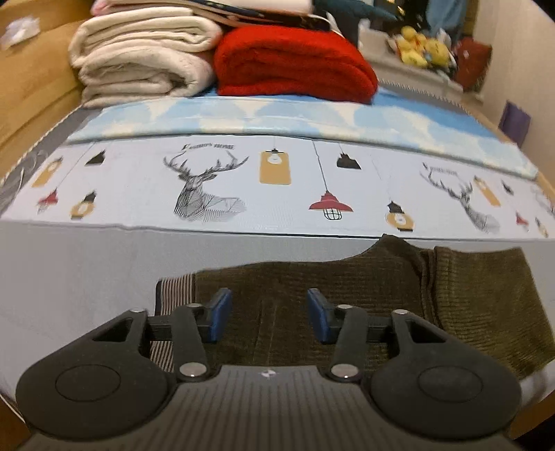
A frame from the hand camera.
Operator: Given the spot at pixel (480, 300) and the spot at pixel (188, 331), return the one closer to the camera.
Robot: The spot at pixel (188, 331).
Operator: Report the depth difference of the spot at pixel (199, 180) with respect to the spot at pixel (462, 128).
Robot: -37.8 centimeters.
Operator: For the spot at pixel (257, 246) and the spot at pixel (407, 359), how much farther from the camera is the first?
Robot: 32.6 centimeters.
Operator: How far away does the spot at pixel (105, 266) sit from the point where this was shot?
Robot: 33.8 centimeters.
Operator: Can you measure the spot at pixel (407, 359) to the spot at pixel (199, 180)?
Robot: 47.8 centimeters.
